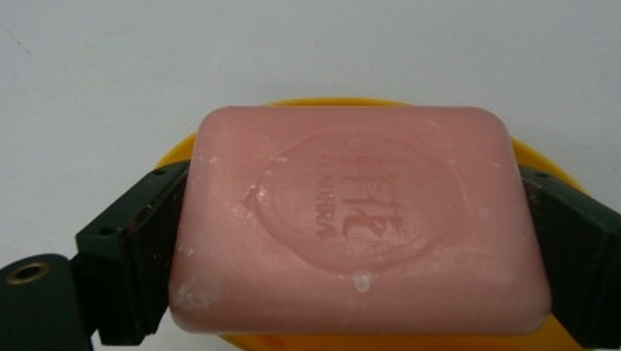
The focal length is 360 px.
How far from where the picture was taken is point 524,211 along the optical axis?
0.076m

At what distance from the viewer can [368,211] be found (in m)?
0.074

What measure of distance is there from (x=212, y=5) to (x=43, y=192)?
0.139 metres

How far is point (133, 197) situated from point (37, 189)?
0.152 meters

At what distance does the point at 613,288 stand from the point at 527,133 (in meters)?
0.108

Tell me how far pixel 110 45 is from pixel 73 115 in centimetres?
4.9

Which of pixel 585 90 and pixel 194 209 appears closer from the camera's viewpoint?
pixel 194 209

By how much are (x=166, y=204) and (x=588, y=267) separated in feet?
0.273

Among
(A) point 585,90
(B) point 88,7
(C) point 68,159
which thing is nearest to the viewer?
(A) point 585,90

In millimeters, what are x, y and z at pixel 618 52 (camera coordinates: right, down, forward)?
(142, -57, 162)

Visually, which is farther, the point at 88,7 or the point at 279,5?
the point at 88,7

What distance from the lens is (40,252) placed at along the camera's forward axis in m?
0.173

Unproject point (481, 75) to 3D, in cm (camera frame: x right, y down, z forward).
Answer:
(8.1, -4.8, 16.9)

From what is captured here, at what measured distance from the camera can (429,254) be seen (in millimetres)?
70

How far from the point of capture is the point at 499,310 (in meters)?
0.067

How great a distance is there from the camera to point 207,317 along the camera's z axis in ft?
0.226

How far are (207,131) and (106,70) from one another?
0.164 meters

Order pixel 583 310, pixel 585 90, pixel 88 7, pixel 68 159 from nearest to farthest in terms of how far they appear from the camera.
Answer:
pixel 583 310 → pixel 585 90 → pixel 68 159 → pixel 88 7

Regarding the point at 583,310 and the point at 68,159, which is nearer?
the point at 583,310

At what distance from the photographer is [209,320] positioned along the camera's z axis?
0.069 meters

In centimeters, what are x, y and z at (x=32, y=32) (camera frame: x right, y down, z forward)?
(-18.1, -9.3, 23.2)

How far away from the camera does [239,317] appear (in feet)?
0.225

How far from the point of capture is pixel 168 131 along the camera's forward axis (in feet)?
0.611
